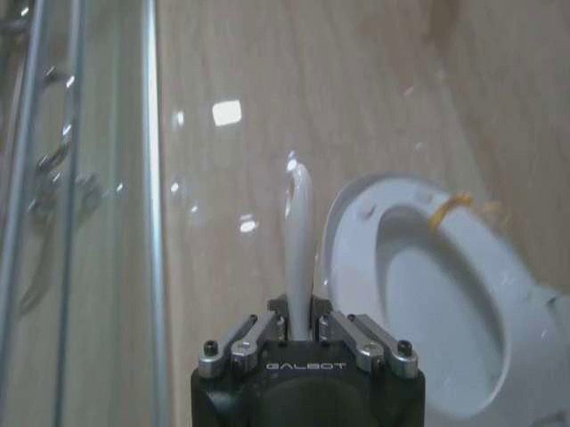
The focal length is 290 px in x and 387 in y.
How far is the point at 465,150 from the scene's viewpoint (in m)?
1.03

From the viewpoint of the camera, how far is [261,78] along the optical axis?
1.12 meters

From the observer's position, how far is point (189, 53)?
1122mm

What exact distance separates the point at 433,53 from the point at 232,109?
0.84m

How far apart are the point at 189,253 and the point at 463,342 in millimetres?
752

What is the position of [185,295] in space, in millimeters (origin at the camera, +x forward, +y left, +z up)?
(864, 307, -181)

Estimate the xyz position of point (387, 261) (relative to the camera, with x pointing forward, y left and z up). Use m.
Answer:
(0.618, -0.216, -0.075)

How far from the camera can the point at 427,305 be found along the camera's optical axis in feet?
1.93

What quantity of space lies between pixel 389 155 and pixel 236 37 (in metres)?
0.70

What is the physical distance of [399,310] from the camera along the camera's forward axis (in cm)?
58.5

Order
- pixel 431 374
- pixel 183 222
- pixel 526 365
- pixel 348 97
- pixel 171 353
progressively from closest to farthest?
1. pixel 526 365
2. pixel 431 374
3. pixel 171 353
4. pixel 183 222
5. pixel 348 97

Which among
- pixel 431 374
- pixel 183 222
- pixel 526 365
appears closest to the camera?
pixel 526 365

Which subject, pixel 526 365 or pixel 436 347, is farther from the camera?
pixel 436 347

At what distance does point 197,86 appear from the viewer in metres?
1.09

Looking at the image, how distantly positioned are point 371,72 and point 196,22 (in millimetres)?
732

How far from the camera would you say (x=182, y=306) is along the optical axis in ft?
2.80

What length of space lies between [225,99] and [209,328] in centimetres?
63.6

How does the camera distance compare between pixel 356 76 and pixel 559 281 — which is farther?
pixel 356 76

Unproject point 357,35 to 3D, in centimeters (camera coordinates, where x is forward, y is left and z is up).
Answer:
(120.4, -29.5, 57.2)

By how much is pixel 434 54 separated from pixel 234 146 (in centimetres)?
86.5

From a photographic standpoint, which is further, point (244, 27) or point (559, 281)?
point (244, 27)

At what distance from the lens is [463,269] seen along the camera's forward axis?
578 mm

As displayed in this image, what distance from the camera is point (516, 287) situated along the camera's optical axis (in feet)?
1.67
